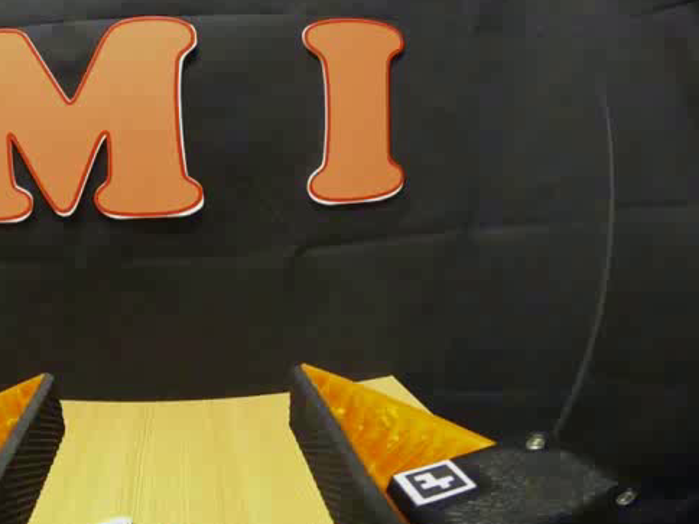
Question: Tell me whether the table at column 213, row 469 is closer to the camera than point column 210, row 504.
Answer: no

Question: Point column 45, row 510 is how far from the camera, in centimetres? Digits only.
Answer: 40.9

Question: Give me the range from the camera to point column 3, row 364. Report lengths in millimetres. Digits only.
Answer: 584

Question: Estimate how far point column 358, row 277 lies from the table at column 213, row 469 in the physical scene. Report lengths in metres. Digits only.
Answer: 0.383

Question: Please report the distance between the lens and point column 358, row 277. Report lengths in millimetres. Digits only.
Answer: 751

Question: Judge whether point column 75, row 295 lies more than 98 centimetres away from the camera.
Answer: no

